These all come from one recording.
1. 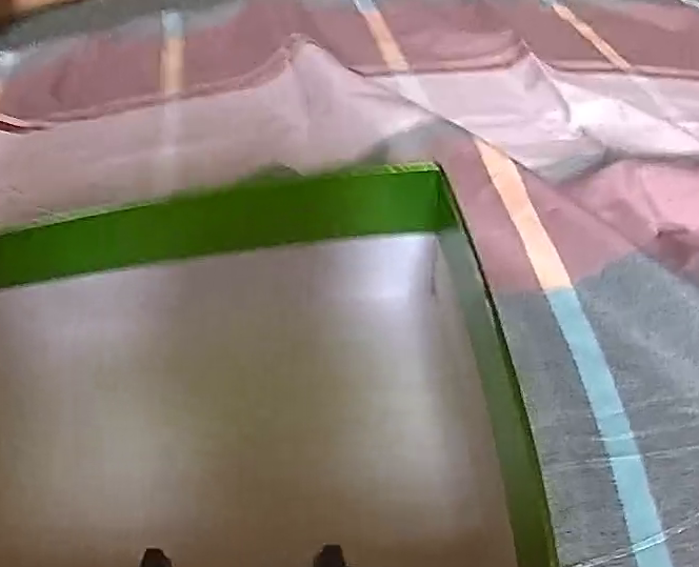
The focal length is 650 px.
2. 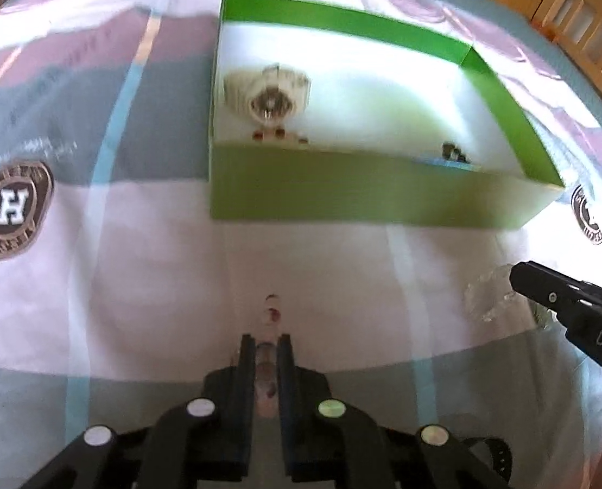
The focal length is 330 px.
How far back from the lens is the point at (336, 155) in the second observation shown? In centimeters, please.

Close to 16.5 centimetres.

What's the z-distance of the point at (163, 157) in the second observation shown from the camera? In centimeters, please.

I'd say 22.3 centimetres.

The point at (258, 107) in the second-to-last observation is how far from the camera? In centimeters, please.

46.8 centimetres, roughly.

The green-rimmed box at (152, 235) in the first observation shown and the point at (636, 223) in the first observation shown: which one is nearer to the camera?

That's the green-rimmed box at (152, 235) in the first observation shown.

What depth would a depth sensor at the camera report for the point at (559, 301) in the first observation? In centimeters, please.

I'd estimate 30.7 centimetres.

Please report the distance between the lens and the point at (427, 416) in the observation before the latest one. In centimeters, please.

It's roughly 26.2 centimetres from the lens.

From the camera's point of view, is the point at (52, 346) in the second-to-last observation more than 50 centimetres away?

No

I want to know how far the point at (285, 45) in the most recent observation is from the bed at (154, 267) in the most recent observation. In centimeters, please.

That's roughly 25.4 centimetres.

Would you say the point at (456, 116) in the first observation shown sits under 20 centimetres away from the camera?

No

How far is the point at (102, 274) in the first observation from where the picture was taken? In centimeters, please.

Its depth is about 28.1 centimetres.

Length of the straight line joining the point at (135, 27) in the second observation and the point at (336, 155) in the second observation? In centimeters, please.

The distance is about 32.1 centimetres.

